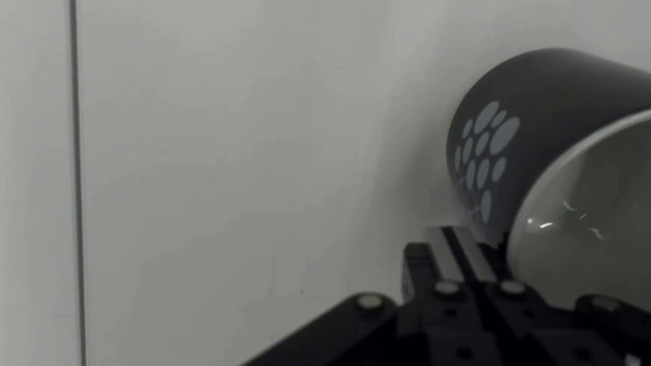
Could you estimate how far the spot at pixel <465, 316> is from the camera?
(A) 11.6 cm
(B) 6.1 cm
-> A
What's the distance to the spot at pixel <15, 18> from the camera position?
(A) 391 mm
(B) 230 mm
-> B
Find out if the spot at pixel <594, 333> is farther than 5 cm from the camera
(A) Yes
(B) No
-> A
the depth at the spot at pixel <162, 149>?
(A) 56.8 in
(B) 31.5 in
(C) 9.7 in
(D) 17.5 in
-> C
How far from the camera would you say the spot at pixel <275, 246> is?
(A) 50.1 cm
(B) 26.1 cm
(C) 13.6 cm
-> B
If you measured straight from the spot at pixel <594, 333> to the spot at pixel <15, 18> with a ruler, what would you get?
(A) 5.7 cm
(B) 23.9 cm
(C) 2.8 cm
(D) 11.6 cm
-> B
